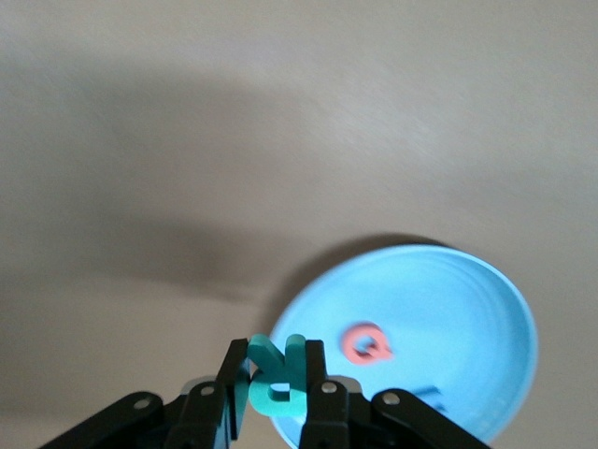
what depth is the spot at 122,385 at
26.6 centimetres
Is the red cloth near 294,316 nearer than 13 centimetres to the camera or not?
red cloth not found
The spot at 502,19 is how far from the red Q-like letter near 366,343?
23.1 centimetres
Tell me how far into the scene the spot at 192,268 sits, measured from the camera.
24.5 centimetres
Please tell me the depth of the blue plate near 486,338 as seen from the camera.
27.4 centimetres
